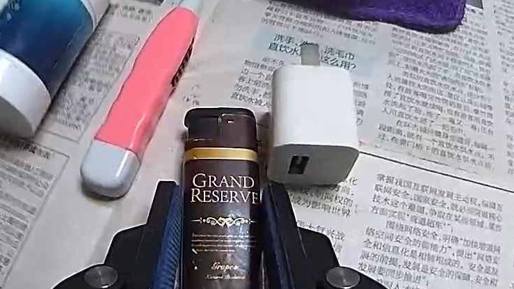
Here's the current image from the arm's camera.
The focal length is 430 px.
If this photo were mirrored by mistake, on which side of the white charger plug at pixel (315, 145) would the pink pen at pixel (110, 163) appear, left or right? Right.
Suppose the image were accidentally flipped top-to-bottom. On which side of centre would the pink pen at pixel (110, 163) then be, left or right? Left.
